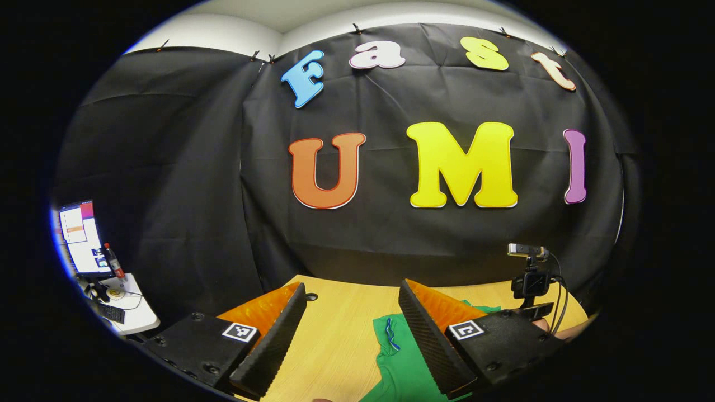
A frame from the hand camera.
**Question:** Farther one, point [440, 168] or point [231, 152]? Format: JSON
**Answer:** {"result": "point [231, 152]"}

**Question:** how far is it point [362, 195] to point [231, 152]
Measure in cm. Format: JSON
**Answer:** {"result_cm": 55.2}

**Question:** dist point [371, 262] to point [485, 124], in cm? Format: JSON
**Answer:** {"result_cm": 63.3}

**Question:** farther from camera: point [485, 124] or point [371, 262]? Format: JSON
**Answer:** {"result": "point [371, 262]"}

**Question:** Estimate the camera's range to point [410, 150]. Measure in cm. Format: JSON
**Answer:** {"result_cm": 48.1}

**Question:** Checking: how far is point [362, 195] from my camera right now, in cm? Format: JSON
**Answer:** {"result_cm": 54.0}

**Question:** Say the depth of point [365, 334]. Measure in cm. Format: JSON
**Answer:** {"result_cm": 32.9}

